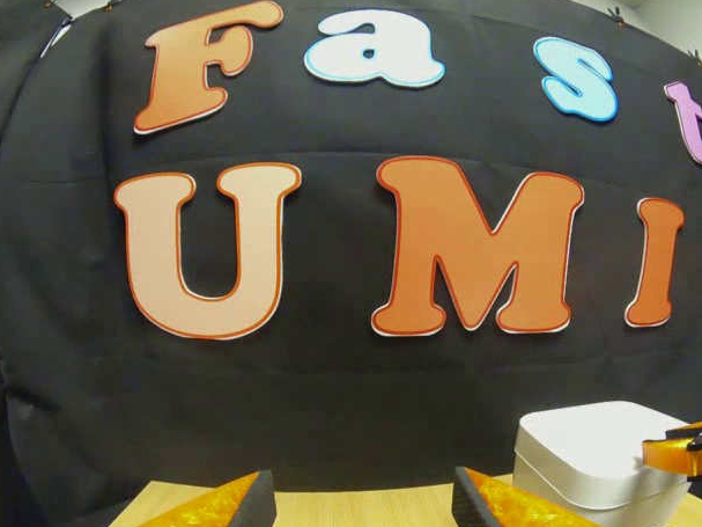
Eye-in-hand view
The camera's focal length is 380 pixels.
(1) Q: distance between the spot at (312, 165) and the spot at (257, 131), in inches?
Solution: 4.4
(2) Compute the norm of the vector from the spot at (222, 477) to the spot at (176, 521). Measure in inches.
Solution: 25.0
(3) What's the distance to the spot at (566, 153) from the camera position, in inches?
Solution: 23.3
